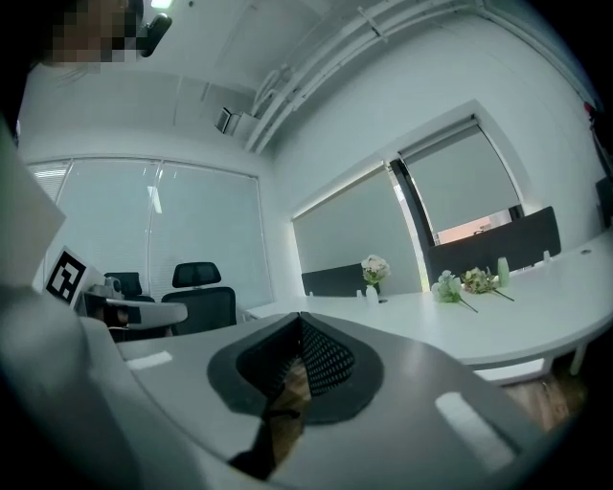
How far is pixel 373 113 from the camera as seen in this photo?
0.879m

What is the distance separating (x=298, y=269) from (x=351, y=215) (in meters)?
0.914

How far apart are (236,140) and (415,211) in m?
2.322

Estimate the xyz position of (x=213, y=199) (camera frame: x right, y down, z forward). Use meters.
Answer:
(-0.987, -0.455, 1.352)

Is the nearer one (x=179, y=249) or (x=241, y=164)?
(x=179, y=249)

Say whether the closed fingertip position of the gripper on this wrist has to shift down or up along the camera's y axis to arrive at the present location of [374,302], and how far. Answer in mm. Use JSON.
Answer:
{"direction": "down", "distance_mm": 288}

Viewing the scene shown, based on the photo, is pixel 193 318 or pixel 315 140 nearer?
pixel 193 318

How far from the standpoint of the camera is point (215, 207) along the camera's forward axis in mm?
1357

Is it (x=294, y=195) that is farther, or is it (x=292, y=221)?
(x=292, y=221)

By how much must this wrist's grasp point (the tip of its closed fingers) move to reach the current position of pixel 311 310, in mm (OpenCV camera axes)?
(44, 397, 794)

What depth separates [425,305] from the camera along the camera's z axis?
0.511m

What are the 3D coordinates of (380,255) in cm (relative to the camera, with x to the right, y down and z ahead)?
(58.0, 9.9, 105.0)

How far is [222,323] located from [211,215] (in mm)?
1024

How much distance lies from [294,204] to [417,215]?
1.203m

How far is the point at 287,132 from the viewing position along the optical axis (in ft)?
5.807

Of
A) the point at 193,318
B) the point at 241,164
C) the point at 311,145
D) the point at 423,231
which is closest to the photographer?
the point at 193,318

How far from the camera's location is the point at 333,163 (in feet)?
3.931

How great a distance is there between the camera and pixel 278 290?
5.013ft

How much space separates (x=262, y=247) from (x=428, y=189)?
1.617m

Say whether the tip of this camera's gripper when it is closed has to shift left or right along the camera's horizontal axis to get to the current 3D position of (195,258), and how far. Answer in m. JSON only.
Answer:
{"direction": "left", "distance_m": 0.992}

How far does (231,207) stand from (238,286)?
85.1 cm

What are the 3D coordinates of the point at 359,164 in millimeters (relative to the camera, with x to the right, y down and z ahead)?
(428, -627, 1037)

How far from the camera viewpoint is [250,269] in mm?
1431

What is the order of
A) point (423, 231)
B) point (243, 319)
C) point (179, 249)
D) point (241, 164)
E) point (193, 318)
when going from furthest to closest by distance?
point (241, 164), point (243, 319), point (179, 249), point (423, 231), point (193, 318)

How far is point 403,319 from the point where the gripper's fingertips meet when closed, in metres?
0.589

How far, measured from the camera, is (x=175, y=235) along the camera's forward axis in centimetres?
104.9

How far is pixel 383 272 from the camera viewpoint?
712 mm
